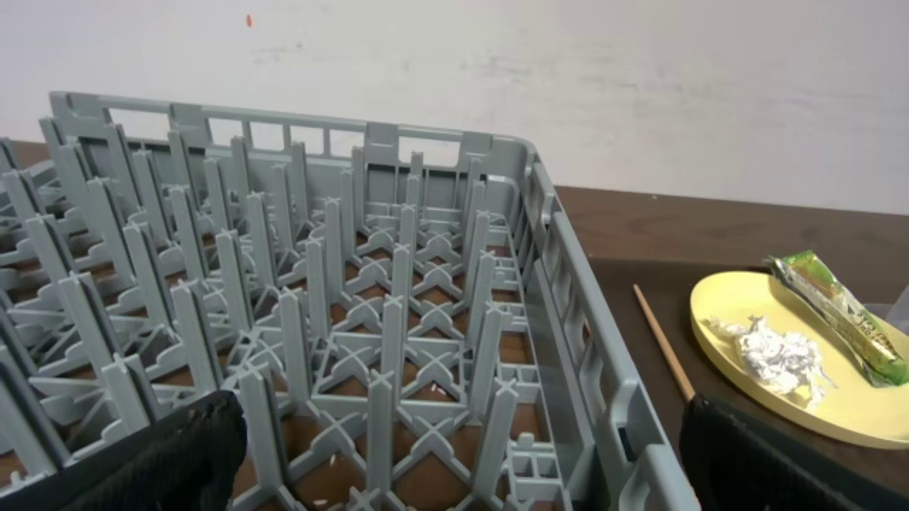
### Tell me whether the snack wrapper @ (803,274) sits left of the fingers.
Nope

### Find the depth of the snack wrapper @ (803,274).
41.5 centimetres from the camera.

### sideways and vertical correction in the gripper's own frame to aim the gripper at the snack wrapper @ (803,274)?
Move the gripper 31.4 centimetres right and 12.5 centimetres down.

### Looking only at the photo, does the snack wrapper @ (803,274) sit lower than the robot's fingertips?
Nope.

